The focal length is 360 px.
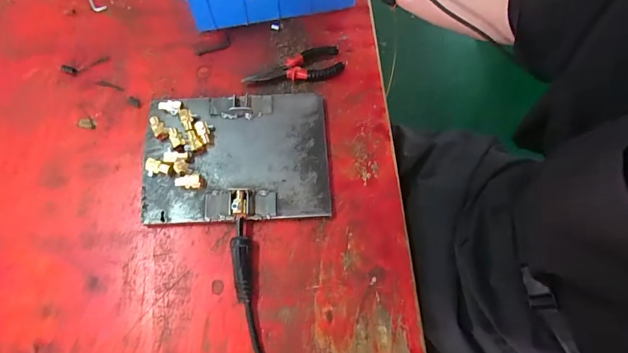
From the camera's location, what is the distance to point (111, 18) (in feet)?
2.059

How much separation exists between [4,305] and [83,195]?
0.161m

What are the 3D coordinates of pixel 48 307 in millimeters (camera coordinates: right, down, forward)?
(-336, 165, 461)

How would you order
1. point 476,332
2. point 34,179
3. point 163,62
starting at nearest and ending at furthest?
point 476,332
point 34,179
point 163,62

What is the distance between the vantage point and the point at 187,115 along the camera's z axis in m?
0.524

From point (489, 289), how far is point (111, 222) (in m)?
0.494

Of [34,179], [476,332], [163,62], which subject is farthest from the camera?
[163,62]

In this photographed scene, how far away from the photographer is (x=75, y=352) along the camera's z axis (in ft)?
1.444

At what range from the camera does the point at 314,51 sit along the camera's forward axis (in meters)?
0.591

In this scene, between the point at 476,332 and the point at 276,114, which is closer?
the point at 476,332

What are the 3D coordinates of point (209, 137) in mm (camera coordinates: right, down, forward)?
(-151, -56, 526)

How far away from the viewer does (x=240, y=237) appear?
0.466 m

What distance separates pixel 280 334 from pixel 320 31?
48.4 centimetres

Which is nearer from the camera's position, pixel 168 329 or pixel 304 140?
pixel 168 329

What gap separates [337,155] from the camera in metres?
0.540

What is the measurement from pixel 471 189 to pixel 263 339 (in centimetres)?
35.1

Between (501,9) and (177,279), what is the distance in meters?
0.528

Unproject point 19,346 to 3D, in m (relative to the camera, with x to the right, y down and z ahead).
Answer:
(-0.357, 0.206, 0.442)

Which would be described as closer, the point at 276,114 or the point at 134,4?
the point at 276,114

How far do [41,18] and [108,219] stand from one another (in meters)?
0.403

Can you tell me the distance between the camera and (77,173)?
525 mm

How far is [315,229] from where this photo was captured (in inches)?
19.67

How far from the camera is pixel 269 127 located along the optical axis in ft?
1.770
